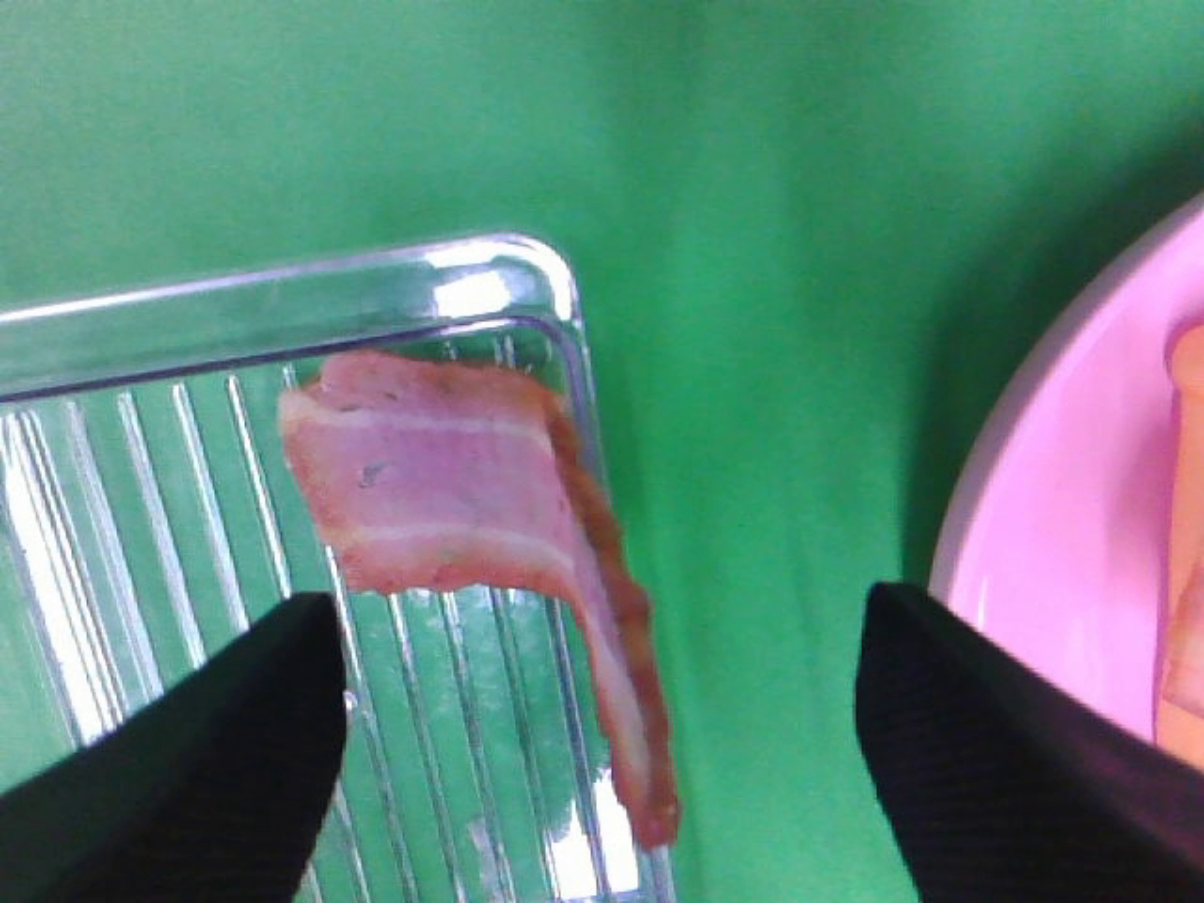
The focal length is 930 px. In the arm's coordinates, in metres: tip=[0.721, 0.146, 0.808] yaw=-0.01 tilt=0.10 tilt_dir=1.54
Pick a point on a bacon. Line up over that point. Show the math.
Bacon: pixel (452, 501)
Spot straight below the gripper: (592, 505)
Offset right in the image ≈ -0.028 m
Offset up in the image ≈ -0.005 m
Image right, in the arm's axes = (cos(yaw), sin(yaw)) = (cos(-0.01), sin(-0.01)) = (1.000, -0.010)
Image up, in the arm's axes = (-sin(yaw), cos(yaw)) = (0.010, 1.000)
Move = offset right × image right + offset up × image up = -0.028 × (1.000, -0.010) + (-0.005) × (0.010, 1.000) = (-0.028, -0.005) m
Target = tip + move = (0.721, 0.146) + (-0.028, -0.005) = (0.693, 0.141) m
Length of the move = √((-0.028)² + (-0.005)²) = 0.028 m
Already lined up (within 0.02 m)? 0.028 ≥ 0.02, so no
